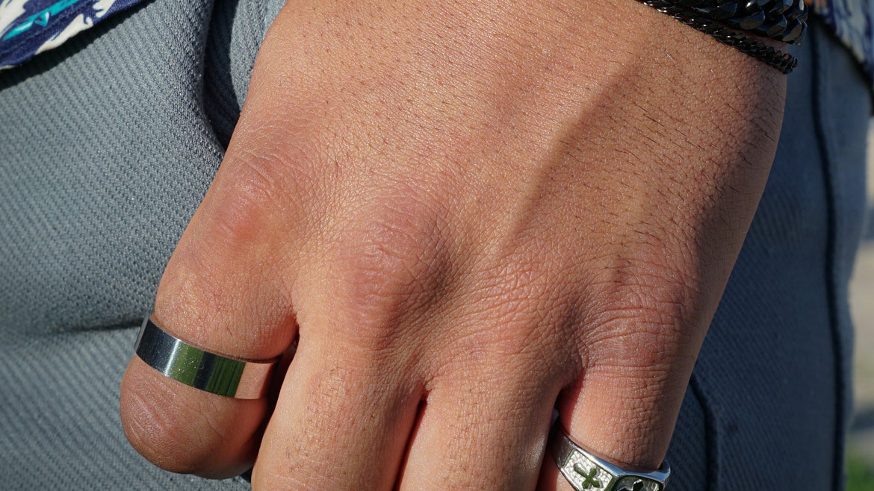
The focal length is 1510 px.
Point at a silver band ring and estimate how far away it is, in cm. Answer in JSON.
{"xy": [202, 366], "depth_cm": 25.3}
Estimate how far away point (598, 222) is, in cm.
25.0
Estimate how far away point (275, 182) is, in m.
0.251
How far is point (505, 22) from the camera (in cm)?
25.3
